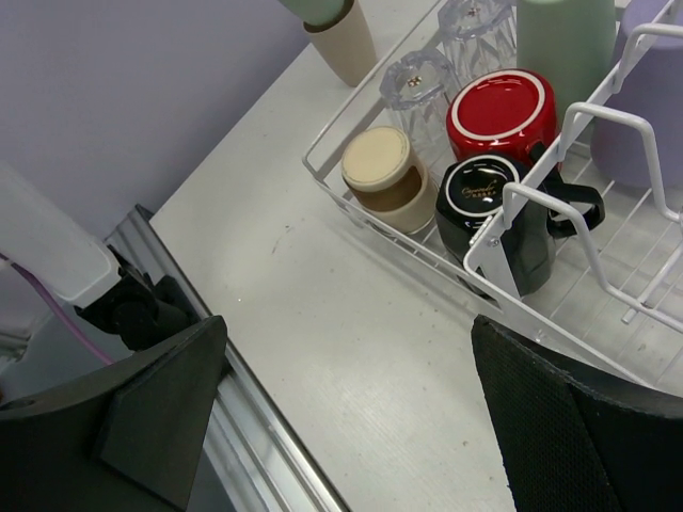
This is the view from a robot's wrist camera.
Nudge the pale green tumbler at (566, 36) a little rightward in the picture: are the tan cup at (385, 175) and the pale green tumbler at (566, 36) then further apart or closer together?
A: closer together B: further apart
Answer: B
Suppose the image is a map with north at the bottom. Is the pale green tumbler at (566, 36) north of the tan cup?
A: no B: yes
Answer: A
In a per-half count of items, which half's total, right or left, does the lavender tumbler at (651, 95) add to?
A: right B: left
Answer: A
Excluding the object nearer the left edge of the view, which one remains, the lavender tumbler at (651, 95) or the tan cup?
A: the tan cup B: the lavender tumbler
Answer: B
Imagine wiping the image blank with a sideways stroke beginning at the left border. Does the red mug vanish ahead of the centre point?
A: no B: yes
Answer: A
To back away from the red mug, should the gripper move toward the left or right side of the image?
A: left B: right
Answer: A
